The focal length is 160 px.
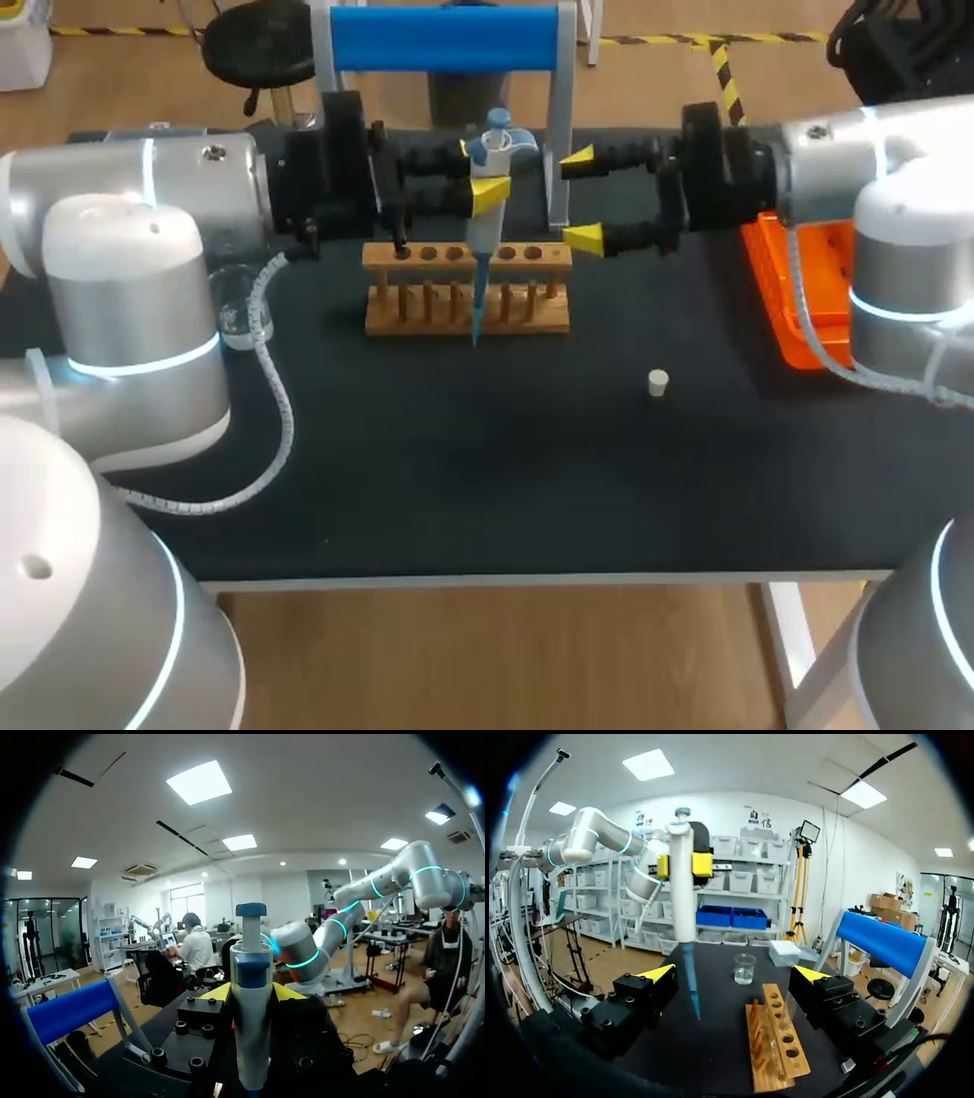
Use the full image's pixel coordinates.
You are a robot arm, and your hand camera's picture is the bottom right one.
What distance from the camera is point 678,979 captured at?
46.0cm

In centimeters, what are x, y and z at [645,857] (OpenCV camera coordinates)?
(-23.5, -14.1, 35.3)

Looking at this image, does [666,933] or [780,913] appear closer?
[666,933]

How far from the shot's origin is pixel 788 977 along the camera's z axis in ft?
1.706

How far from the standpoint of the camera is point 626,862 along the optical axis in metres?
2.075

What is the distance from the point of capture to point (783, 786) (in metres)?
1.800

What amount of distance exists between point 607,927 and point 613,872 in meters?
1.012

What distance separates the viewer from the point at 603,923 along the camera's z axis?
2127 mm

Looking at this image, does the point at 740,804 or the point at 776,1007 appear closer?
the point at 776,1007

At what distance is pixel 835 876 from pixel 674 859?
2935 millimetres

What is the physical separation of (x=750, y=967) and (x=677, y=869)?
39.6cm

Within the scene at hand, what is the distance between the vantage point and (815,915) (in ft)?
8.059

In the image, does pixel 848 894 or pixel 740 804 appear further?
pixel 848 894

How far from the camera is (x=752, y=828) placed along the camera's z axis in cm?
222.9

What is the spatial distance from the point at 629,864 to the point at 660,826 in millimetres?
822

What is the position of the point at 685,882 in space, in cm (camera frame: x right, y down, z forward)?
(-4.8, -2.8, 14.8)

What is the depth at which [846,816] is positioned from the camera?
6.949 feet
